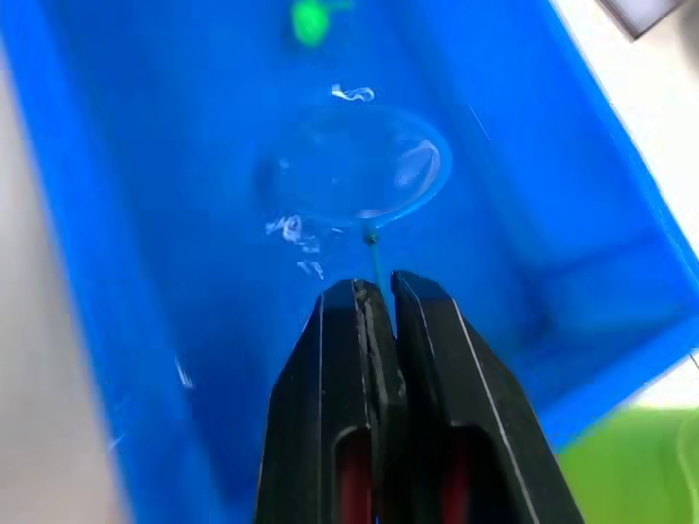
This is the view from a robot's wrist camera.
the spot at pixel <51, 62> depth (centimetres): 10.3
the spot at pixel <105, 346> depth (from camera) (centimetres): 8.4
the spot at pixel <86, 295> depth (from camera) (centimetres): 8.5
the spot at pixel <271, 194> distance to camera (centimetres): 17.5
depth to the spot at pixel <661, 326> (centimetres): 15.6
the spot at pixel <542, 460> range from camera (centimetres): 5.6
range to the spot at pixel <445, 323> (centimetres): 6.9
